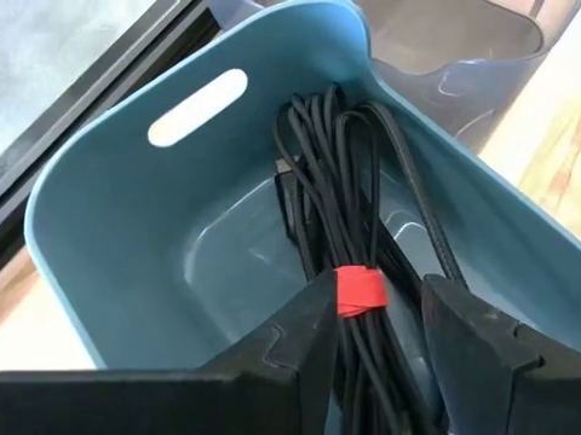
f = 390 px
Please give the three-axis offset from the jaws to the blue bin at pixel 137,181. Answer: 10.0 cm to the left / 1.4 cm up / 6.7 cm forward
